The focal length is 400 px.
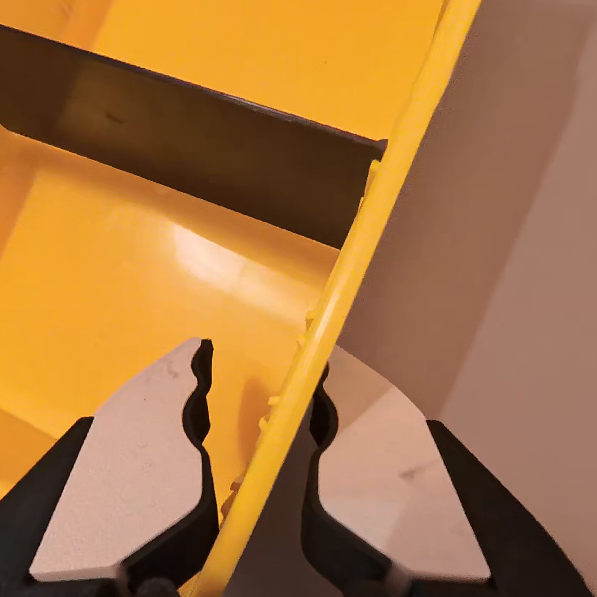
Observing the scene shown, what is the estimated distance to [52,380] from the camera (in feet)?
0.583

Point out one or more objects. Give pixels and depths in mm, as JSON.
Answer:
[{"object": "black divider", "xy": [144, 135], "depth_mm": 155}, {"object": "yellow bin", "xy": [383, 202], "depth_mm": 90}]

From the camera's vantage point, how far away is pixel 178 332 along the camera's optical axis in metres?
0.178

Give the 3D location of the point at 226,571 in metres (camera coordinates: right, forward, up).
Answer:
(-0.016, 0.077, -0.060)

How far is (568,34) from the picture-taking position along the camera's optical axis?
200mm

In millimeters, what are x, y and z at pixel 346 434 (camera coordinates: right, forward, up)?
(10, 86, -31)

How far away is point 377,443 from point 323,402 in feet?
0.062

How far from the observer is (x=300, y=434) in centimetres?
16.7

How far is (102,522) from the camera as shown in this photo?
0.060m

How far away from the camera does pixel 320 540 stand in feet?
0.220

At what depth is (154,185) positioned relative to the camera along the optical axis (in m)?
0.196

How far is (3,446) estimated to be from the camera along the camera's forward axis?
0.477ft

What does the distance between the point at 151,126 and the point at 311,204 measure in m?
0.061

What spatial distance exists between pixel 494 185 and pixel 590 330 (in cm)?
6.9
